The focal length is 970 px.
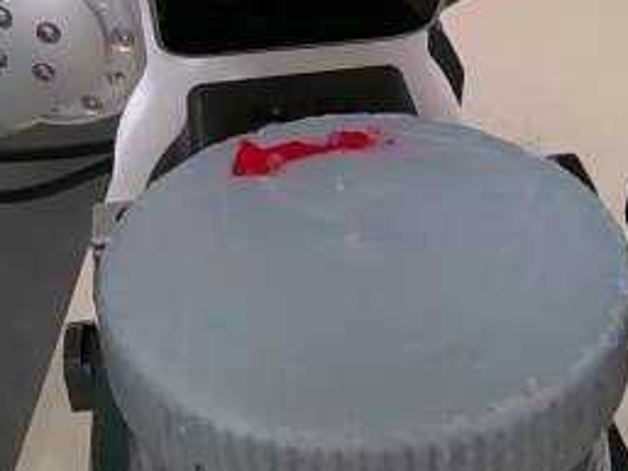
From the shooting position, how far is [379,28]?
13.9cm

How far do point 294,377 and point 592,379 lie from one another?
22 millimetres

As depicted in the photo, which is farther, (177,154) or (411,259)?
(177,154)

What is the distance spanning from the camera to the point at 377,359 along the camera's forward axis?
0.070 metres

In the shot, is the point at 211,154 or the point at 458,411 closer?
the point at 458,411

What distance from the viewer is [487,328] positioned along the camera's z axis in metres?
0.074

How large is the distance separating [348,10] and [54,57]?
4.37 inches

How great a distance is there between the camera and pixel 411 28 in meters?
0.140

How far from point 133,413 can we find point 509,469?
0.028 m

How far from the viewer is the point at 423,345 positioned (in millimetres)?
72

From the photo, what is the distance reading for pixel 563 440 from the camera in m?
0.072

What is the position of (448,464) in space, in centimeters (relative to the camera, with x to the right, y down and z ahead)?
(0.9, 1.5, 6.7)

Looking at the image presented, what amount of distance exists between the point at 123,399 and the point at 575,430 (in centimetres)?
3.4

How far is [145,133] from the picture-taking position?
0.157m

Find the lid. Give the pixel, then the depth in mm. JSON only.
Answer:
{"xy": [370, 308], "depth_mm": 74}

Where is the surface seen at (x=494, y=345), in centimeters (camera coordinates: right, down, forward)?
(1.3, 0.8, 7.2)

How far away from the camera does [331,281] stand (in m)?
0.076
